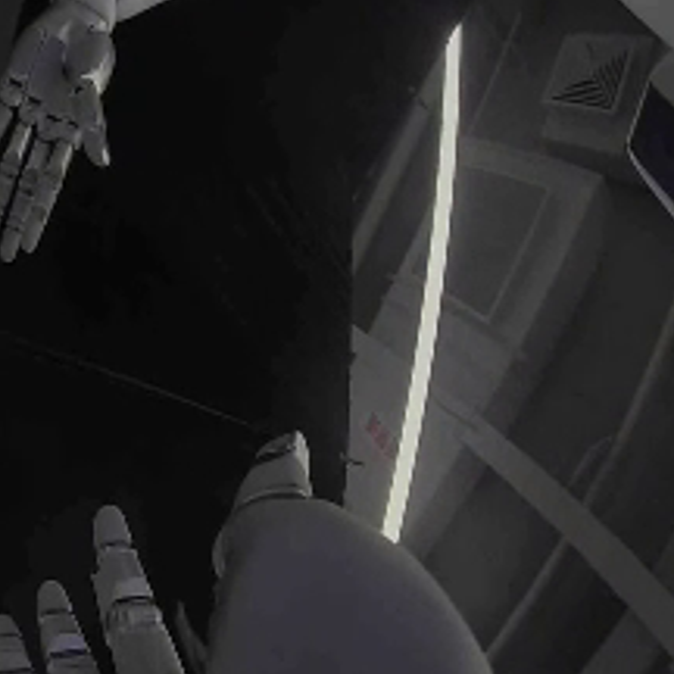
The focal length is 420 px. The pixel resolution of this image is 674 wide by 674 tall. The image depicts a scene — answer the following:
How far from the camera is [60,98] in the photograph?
337mm

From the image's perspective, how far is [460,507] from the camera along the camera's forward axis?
253.3 cm

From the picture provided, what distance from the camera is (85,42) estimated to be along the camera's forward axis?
0.328 metres

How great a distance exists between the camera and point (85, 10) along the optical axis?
34.1 centimetres

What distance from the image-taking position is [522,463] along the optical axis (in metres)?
2.514

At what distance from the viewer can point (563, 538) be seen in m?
2.325

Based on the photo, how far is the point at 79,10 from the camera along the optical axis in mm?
337

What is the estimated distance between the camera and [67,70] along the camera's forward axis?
12.96 inches

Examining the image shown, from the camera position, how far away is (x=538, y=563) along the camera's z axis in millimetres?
2357
